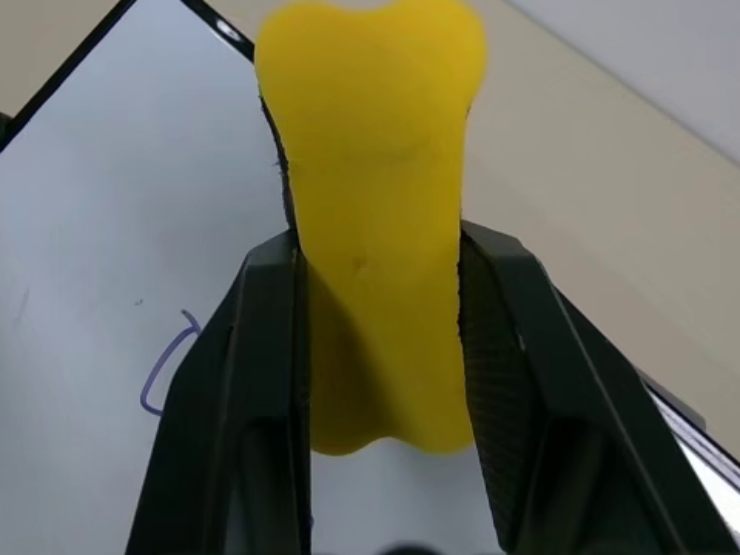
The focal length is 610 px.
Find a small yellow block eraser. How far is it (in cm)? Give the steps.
Pixel: (370, 242)
Edge pixels: (370, 8), (381, 436)
Size in the image = √((381 - 370)² + (436 - 8)²) = 428 px
Physical size ≈ 6.4 cm
Depth = focal length × physical size / size in the image = 610 × 6.4 / 428 = 9.1 cm
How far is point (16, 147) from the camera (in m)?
0.187
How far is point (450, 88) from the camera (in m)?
0.080
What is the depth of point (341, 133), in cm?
8.0
